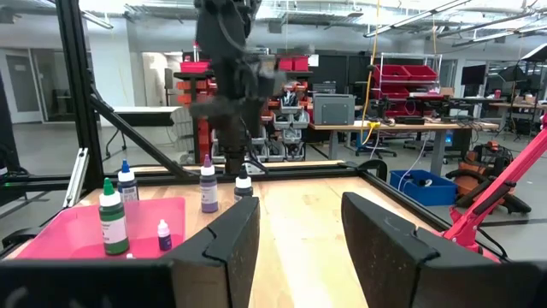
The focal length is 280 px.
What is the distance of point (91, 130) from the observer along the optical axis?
26.14 inches

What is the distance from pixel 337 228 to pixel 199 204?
11.83 inches

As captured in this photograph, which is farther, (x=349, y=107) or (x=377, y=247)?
(x=349, y=107)

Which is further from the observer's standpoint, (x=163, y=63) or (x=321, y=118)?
(x=163, y=63)

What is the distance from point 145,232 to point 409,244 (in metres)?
0.47

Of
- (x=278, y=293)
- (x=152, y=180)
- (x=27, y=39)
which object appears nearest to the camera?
(x=278, y=293)

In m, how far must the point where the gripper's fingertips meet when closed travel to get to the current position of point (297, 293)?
0.29

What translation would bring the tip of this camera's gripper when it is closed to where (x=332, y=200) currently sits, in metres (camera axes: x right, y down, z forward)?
(0.122, 0.084, 0.525)

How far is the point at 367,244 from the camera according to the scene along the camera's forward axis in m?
0.08

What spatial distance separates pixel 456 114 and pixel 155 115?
2986 mm

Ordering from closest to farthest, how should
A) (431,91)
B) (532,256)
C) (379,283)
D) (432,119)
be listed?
(379,283) → (532,256) → (432,119) → (431,91)

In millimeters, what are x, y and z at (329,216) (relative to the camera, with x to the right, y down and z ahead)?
(111, 122, 554)

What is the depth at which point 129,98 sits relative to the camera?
4.50 m

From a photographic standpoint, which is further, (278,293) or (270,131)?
(270,131)

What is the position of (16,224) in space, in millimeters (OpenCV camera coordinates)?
(-2055, 547, 2181)

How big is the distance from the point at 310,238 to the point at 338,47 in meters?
4.73

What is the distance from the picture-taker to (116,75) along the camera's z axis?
4416 mm

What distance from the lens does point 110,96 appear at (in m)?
4.43

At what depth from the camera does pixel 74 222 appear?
42.2 cm

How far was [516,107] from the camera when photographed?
371.8 cm

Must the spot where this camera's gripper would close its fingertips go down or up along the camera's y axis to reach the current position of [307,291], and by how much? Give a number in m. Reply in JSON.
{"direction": "down", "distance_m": 0.155}

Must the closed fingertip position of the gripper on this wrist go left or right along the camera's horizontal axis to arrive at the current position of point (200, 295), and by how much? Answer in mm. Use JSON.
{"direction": "left", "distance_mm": 22}

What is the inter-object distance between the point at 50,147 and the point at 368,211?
443.1cm

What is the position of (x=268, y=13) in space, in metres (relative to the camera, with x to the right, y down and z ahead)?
(-0.089, -2.251, 4.344)

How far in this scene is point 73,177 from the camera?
63.0 centimetres

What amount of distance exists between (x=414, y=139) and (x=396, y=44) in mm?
1733

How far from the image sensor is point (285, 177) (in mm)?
771
